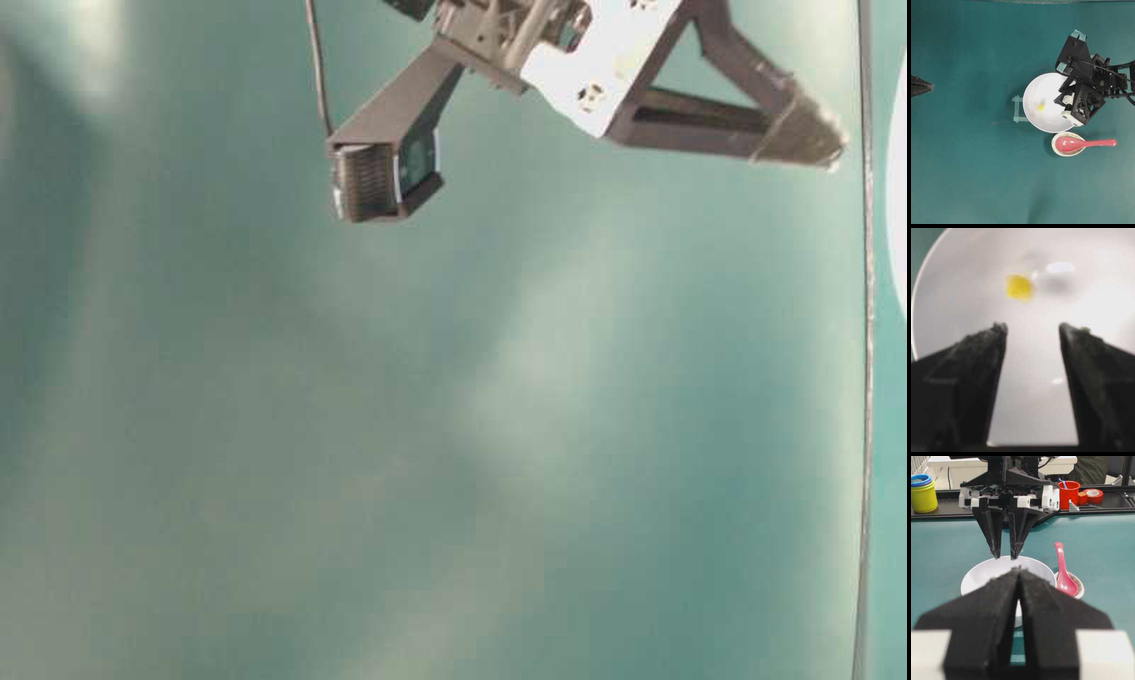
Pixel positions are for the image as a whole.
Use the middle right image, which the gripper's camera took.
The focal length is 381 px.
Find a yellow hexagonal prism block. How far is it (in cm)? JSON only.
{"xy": [1018, 287], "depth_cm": 26.6}
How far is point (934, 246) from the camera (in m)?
0.25
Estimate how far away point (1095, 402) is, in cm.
9.6
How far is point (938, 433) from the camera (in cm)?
7.8
